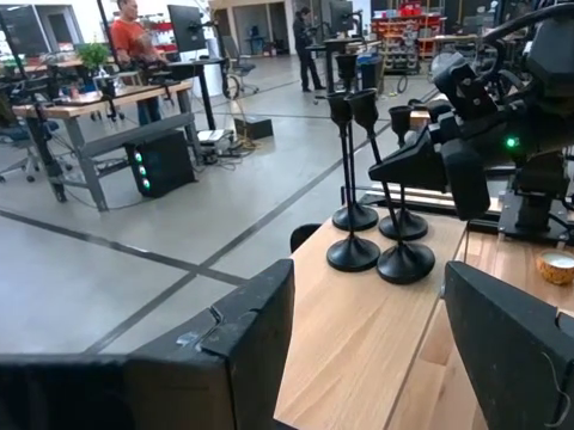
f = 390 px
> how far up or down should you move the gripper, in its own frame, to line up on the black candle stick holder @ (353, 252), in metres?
down 0.152 m
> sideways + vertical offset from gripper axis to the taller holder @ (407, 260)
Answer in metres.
right 0.073 m / down 0.149 m
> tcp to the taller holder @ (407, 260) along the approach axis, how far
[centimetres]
31.8 cm
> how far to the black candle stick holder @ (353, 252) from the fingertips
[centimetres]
38.0 cm
